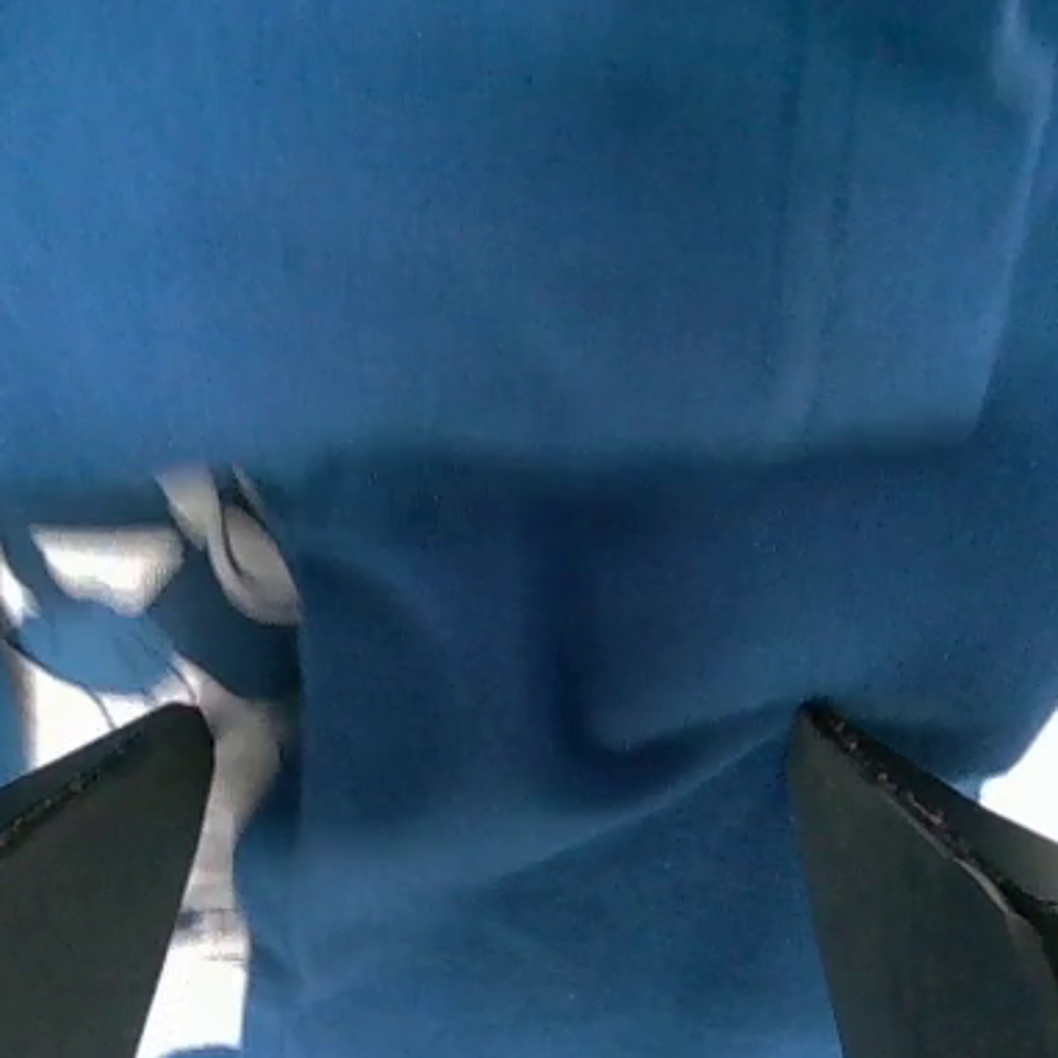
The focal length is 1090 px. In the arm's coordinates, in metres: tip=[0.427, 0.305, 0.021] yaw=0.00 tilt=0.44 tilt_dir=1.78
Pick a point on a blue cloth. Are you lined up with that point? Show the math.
Blue cloth: at (571, 347)
Going straight down, the gripper lands at: (497, 732)
Error right in the picture ≈ 0.010 m
Error up in the picture ≈ 0.055 m
Picture right, in the arm's axes = (cos(yaw), sin(yaw)) = (cos(0.00), sin(0.00)) = (1.000, 0.000)
Picture up, in the arm's axes = (-sin(yaw), cos(yaw)) = (0.000, 1.000)
Move = error right × picture right + error up × picture up = 0.010 × (1.000, 0.000) + 0.055 × (0.000, 1.000) = (0.010, 0.055) m
Goal = tip + move = (0.427, 0.305) + (0.010, 0.055) = (0.437, 0.360) m
Length of the move = √(0.010² + 0.055²) = 0.056 m
Lined up (within 0.02 m)? 0.056 ≥ 0.02, so no
